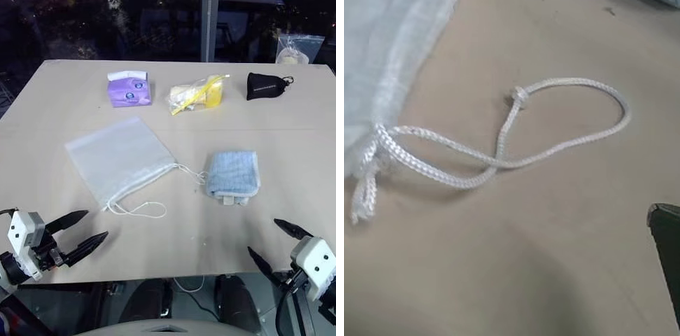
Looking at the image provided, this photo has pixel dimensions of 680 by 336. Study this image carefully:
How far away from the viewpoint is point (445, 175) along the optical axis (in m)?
0.142

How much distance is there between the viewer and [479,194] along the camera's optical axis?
14.5 centimetres

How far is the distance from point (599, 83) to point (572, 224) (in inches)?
3.12

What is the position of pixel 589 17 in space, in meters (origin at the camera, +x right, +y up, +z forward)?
(0.038, 0.074, 0.245)

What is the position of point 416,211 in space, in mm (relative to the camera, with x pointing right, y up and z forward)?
(-27, -12, 134)

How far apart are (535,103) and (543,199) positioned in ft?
0.157

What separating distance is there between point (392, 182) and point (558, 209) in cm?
5.1

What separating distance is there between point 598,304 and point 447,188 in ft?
0.178

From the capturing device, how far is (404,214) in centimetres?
13.2

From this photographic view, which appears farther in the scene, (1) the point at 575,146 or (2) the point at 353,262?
(1) the point at 575,146

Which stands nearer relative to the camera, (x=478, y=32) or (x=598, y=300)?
(x=598, y=300)

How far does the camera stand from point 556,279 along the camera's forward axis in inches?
5.16

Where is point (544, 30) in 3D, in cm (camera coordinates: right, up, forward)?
(1.4, 6.3, 22.6)

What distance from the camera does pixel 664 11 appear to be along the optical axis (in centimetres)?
26.8

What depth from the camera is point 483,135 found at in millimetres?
163

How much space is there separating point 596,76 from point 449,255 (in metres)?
0.115

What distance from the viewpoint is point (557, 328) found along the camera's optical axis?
4.74 inches

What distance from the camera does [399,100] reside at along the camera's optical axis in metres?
0.163

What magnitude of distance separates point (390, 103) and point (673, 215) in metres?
0.101

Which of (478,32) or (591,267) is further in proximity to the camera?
(478,32)

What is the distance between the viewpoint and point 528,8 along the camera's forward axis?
0.778 ft
